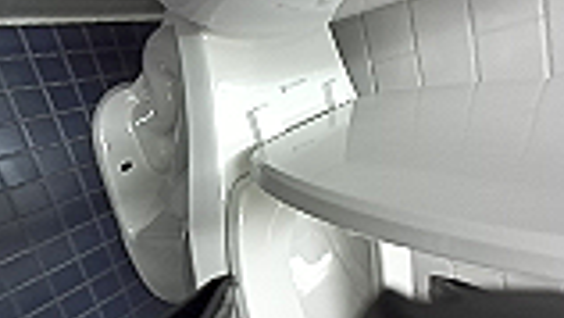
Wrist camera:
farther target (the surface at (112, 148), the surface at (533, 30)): the surface at (112, 148)
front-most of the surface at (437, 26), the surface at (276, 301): the surface at (276, 301)
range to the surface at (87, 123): 620 mm
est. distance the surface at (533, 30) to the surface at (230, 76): 437 mm
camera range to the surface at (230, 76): 331 mm
